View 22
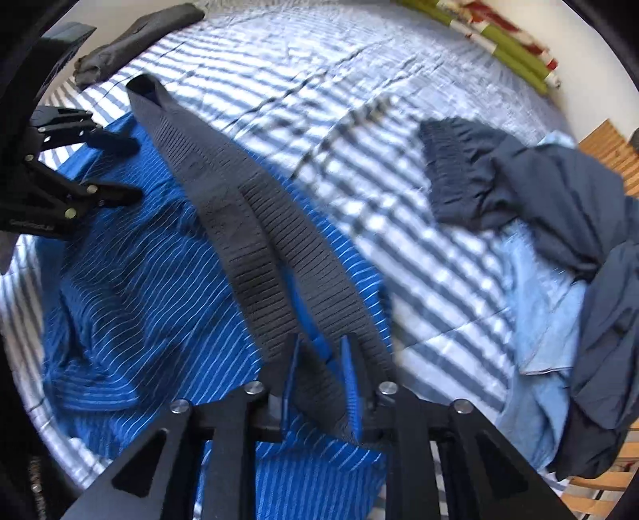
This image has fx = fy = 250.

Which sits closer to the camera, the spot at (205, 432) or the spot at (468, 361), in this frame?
The spot at (205, 432).
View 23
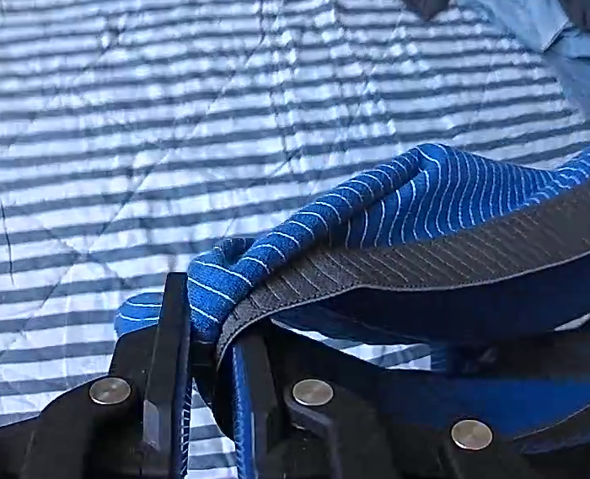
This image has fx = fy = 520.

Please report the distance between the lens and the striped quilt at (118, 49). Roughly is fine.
Around 41 centimeters.
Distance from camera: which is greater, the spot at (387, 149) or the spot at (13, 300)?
The spot at (387, 149).
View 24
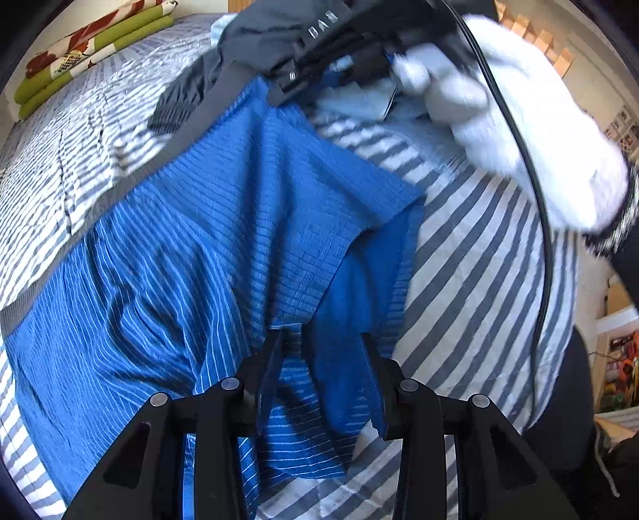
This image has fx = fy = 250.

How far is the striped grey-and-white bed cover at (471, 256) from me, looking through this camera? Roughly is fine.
Around 19 centimeters.
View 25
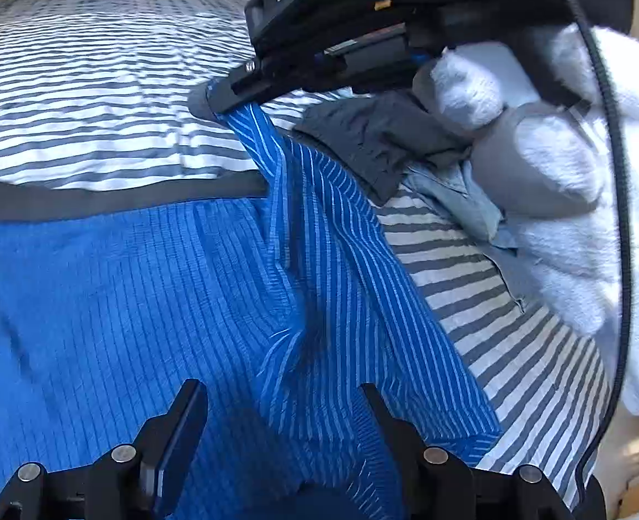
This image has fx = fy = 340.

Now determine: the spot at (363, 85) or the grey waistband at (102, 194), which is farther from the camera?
The grey waistband at (102, 194).
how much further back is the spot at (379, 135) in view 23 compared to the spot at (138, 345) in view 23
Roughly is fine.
Around 33 centimeters.
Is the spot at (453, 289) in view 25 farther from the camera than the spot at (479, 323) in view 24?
Yes.
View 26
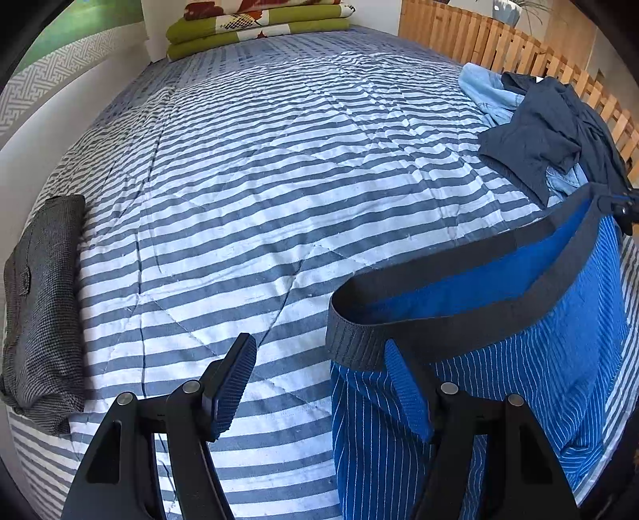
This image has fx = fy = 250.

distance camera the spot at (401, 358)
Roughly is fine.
Around 9 centimeters.
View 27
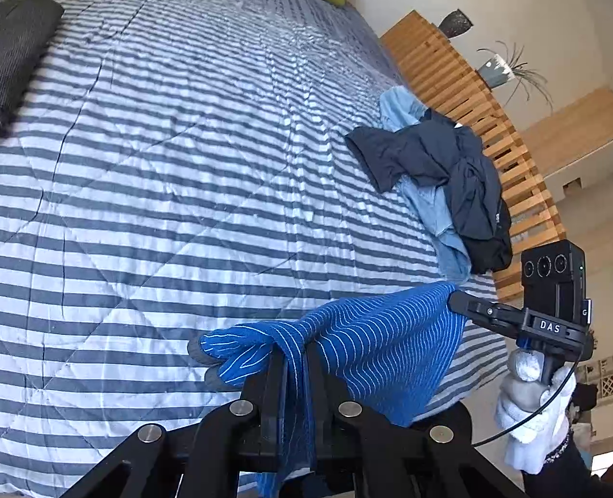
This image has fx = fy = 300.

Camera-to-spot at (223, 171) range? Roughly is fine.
Around 34 centimeters.
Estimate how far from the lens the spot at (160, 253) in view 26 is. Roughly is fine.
Around 18 centimeters.
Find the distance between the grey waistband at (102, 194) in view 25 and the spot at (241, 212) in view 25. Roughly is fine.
Around 10 centimeters.
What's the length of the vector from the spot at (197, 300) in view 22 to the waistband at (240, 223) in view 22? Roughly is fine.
Around 5 centimeters.
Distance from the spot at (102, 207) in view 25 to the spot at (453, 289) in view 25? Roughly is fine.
Around 30 centimeters.
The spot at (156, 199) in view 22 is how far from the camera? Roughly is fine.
Around 14 centimeters.
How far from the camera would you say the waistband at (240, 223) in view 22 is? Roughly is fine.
Around 13 centimeters.
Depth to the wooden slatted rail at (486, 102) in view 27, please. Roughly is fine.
Around 84 centimeters.
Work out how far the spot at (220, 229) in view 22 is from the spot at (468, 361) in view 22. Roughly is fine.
Around 19 centimeters.
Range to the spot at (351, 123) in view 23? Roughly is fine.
Around 43 centimeters.
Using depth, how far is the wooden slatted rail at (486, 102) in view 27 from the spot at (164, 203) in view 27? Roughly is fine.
Around 109 centimeters.
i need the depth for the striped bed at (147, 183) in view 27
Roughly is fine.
Around 28 centimeters.
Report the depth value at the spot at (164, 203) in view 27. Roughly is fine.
Around 28 centimeters.
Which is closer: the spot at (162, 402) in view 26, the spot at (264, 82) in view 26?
The spot at (162, 402) in view 26.
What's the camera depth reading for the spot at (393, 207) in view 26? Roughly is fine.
Around 20 centimeters.
